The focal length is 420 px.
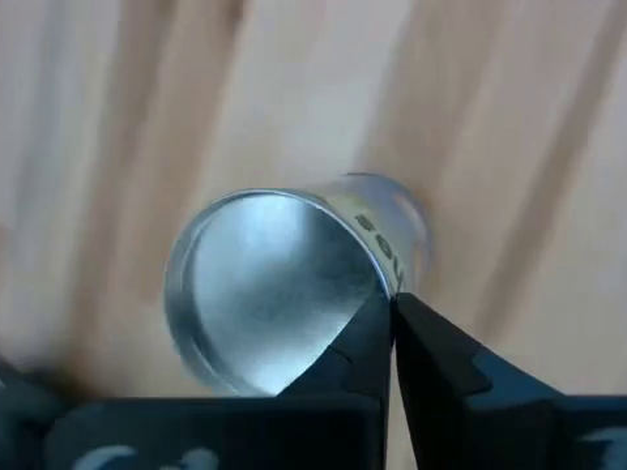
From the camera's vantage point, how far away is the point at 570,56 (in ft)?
0.62

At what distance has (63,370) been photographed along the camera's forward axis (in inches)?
11.98

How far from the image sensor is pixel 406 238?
16.6cm

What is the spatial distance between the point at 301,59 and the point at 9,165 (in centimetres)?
20.9

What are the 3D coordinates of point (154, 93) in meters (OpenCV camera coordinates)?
(-0.092, -0.083, 0.257)

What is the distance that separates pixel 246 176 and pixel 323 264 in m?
0.13

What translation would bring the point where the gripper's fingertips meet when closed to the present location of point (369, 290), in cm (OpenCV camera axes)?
(-0.3, -0.4, 1.6)

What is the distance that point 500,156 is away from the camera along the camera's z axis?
20.5 centimetres

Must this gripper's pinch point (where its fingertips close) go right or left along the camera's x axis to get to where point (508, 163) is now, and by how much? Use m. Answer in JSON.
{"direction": "right", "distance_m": 0.078}

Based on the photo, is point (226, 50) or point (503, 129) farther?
point (226, 50)

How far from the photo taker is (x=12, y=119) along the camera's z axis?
0.29 metres

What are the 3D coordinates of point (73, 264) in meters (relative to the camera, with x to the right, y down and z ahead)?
(-0.156, 0.019, 0.290)

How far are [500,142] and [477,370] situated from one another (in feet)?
0.56

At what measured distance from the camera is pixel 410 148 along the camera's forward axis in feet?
0.71

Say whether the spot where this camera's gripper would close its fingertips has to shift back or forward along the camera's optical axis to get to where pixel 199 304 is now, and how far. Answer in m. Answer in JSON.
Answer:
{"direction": "forward", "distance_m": 0.027}

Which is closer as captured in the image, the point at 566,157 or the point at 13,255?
the point at 566,157

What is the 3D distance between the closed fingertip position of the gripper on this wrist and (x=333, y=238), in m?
0.03

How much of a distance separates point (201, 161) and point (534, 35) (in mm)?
188

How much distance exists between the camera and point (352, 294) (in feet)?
0.41

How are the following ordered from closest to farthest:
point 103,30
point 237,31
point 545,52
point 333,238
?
point 333,238
point 545,52
point 237,31
point 103,30

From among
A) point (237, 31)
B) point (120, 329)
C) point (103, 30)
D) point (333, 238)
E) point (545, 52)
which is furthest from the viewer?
point (120, 329)

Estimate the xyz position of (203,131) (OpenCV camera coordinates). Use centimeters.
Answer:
(-6.3, -6.0, 25.1)

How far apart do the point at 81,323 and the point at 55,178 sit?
96 mm

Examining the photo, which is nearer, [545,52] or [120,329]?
[545,52]

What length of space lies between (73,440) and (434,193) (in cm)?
20.1

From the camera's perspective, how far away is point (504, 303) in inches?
8.36

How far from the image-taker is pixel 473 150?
0.683ft
